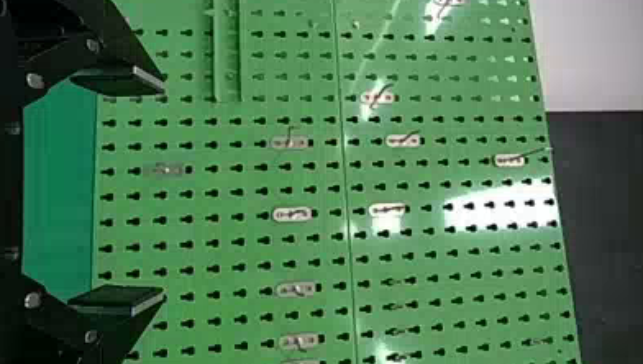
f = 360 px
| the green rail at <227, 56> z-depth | 0.759 meters |
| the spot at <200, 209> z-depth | 0.700 meters |
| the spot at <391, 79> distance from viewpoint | 0.807 meters |
